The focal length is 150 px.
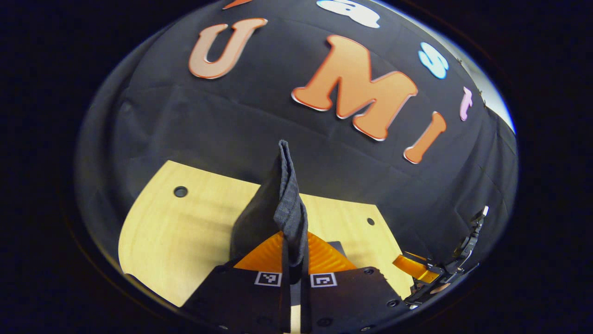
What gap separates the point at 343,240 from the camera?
443mm

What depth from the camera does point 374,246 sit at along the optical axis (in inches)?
19.29

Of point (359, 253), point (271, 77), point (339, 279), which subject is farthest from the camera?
point (359, 253)

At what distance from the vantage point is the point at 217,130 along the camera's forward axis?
16.41 inches

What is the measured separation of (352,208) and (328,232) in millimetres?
221

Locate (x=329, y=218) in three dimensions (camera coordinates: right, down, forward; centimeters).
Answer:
(11.6, 19.3, 49.3)

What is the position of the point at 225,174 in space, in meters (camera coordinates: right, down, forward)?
(-0.288, 0.017, 0.556)

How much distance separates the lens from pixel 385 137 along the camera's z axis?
420 mm

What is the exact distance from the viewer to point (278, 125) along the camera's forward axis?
1.327ft

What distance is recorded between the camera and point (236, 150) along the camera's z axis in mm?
475

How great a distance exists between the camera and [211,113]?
374mm

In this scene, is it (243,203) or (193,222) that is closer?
(193,222)

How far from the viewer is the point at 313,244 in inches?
4.47

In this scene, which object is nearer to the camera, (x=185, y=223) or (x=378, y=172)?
(x=185, y=223)

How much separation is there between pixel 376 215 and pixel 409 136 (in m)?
0.475

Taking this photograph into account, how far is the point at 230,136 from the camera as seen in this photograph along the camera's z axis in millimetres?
434

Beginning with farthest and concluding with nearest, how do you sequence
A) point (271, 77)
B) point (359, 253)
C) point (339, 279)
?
point (359, 253) → point (271, 77) → point (339, 279)

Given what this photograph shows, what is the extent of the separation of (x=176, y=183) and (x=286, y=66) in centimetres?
58.0

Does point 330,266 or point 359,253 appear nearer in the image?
point 330,266

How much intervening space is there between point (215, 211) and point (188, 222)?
0.110 meters

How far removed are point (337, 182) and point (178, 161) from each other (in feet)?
2.273

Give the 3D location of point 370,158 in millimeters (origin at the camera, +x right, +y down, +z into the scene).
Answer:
(269, -48, 492)

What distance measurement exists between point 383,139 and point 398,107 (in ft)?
0.452
